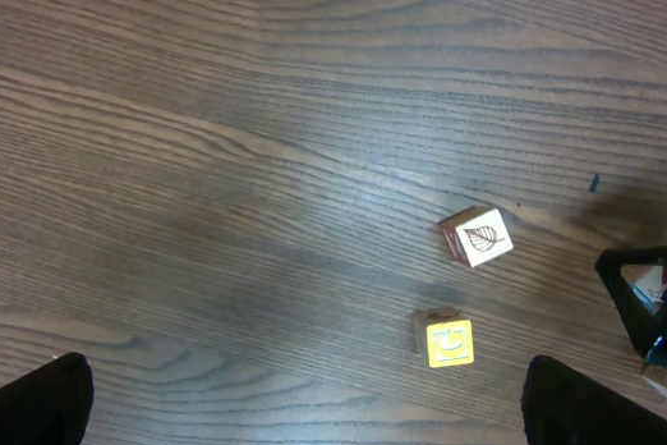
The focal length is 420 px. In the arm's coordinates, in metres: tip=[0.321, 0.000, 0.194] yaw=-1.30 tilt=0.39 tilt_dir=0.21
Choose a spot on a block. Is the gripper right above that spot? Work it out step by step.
Block: at (474, 230)
Spot straight below the gripper: (292, 260)
Error right in the image ≈ 0.117 m
Error up in the image ≈ 0.025 m
Image right, in the arm's axes = (cos(yaw), sin(yaw)) = (cos(-1.30), sin(-1.30)) = (0.267, -0.964)
Image up, in the arm's axes = (-sin(yaw), cos(yaw)) = (0.964, 0.267)
Move = error right × image right + error up × image up = 0.117 × (0.267, -0.964) + 0.025 × (0.964, 0.267) = (0.055, -0.106) m
New position = tip + move = (0.321, 0.000) + (0.055, -0.106) = (0.376, -0.106) m
Length of the move = √(0.055² + (-0.106)²) = 0.119 m
Lined up (within 0.02 m)? 0.119 ≥ 0.02, so no
